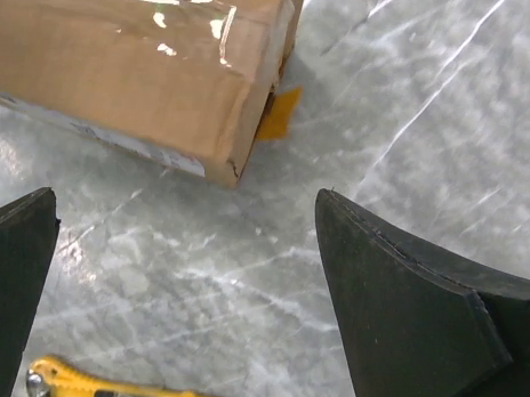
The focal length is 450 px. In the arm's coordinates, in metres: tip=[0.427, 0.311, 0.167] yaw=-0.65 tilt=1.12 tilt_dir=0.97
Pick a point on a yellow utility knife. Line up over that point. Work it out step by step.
Yellow utility knife: at (63, 393)
Going straight down, the gripper lands at: (218, 227)
Offset right in the image ≈ -0.098 m
Offset up in the image ≈ -0.102 m
Image right, in the arm's axes = (cos(yaw), sin(yaw)) = (cos(-0.65), sin(-0.65)) = (0.796, -0.605)
Image up, in the arm's axes = (-sin(yaw), cos(yaw)) = (0.605, 0.796)
Move = offset right · image right + offset up · image up = -0.098 · (0.796, -0.605) + (-0.102) · (0.605, 0.796) = (-0.140, -0.022) m
Goal = tip + move = (0.427, 0.311) + (-0.140, -0.022) = (0.287, 0.289) m
Distance to move = √((-0.140)² + (-0.022)²) = 0.142 m
Lined up to begin with (within 0.02 m)? 0.142 ≥ 0.02, so no
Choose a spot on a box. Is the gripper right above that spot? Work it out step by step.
Box: at (137, 27)
Going straight down, the gripper lands at: (218, 227)
Offset right in the image ≈ -0.019 m
Offset up in the image ≈ 0.066 m
Image right, in the arm's axes = (cos(yaw), sin(yaw)) = (cos(-0.65), sin(-0.65)) = (0.796, -0.605)
Image up, in the arm's axes = (-sin(yaw), cos(yaw)) = (0.605, 0.796)
Move = offset right · image right + offset up · image up = -0.019 · (0.796, -0.605) + 0.066 · (0.605, 0.796) = (0.025, 0.064) m
Goal = tip + move = (0.427, 0.311) + (0.025, 0.064) = (0.452, 0.375) m
Distance to move = √(0.025² + 0.064²) = 0.069 m
Lined up (within 0.02 m)? 0.069 ≥ 0.02, so no
